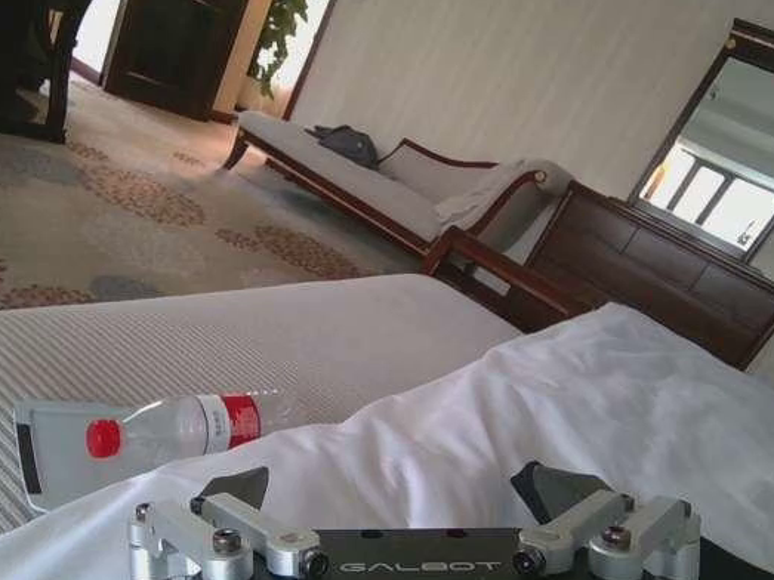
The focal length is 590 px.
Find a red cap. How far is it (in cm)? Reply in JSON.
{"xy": [104, 434], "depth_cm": 47.2}
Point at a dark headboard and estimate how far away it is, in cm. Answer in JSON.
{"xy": [600, 249], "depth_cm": 284.4}
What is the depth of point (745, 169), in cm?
286.8
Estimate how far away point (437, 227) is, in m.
2.979
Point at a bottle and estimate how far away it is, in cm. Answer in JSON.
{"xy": [182, 426], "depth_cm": 50.7}
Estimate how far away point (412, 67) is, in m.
3.618
